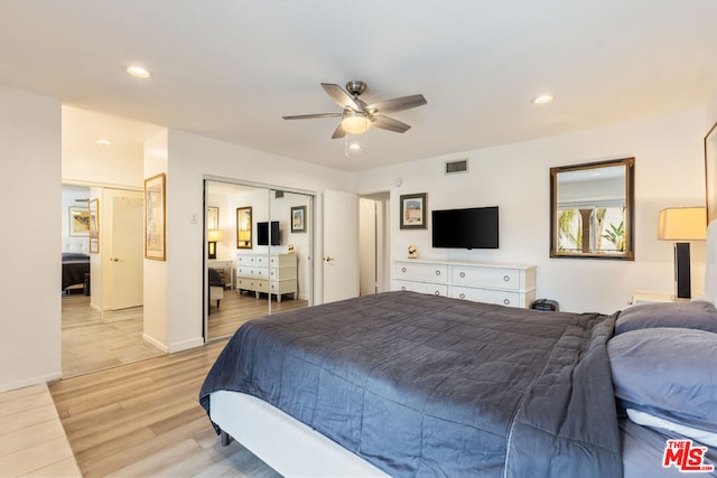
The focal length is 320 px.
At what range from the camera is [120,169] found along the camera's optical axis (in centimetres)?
502

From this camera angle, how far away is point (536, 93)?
2.69 metres

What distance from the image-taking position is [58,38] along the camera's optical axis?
6.50 feet

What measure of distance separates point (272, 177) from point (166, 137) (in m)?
1.39

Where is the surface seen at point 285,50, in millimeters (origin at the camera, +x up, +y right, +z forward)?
(1222, -476, 2090)

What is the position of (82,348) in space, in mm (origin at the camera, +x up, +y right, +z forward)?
(-1262, -3174, 3699)

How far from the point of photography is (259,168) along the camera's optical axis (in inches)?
174

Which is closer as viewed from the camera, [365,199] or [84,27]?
[84,27]

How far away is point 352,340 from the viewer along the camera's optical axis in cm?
160

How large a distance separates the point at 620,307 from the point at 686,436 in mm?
3119

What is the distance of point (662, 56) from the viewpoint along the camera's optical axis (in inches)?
84.3

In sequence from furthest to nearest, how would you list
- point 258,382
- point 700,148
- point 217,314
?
point 217,314 → point 700,148 → point 258,382

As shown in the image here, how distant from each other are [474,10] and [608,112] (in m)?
2.20

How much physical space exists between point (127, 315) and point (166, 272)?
253cm

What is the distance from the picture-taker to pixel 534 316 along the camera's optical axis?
215cm

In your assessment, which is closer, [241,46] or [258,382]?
[258,382]

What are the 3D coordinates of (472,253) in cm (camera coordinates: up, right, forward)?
(-20, 158, 447)

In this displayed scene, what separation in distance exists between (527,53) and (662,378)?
2031 millimetres

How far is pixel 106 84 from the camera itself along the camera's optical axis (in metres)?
2.56

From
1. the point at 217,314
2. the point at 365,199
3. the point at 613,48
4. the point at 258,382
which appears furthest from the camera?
the point at 365,199

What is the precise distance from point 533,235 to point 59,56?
466cm

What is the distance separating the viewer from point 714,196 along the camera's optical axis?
8.30 feet
